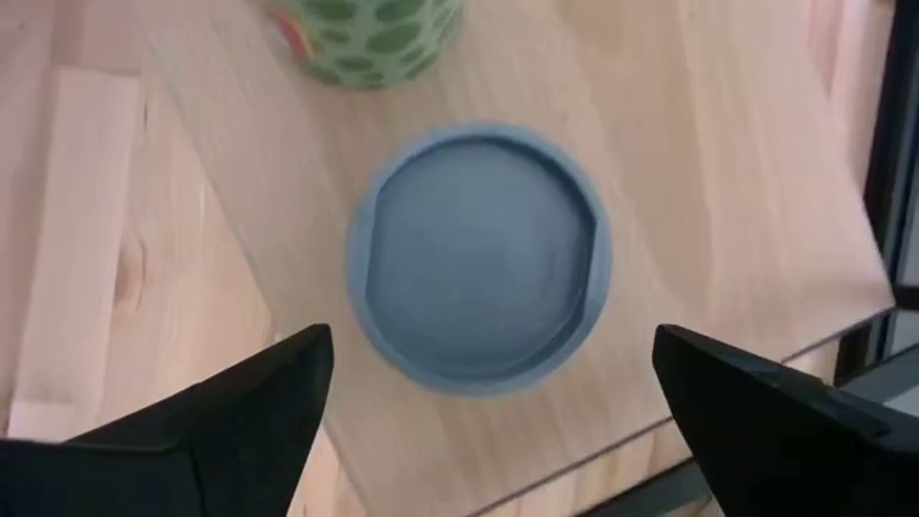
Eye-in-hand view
[request] Approach-axis distance from fingertips to the green dotted can located at (365, 35), please. Answer in cm.
[reply] approximately 1.9 cm
[request] Tell me how to nudge the arm so it's aiming right at the green dotted can located at (365, 35). Answer in cm.
[reply] left by 3.1 cm, then up by 6.7 cm
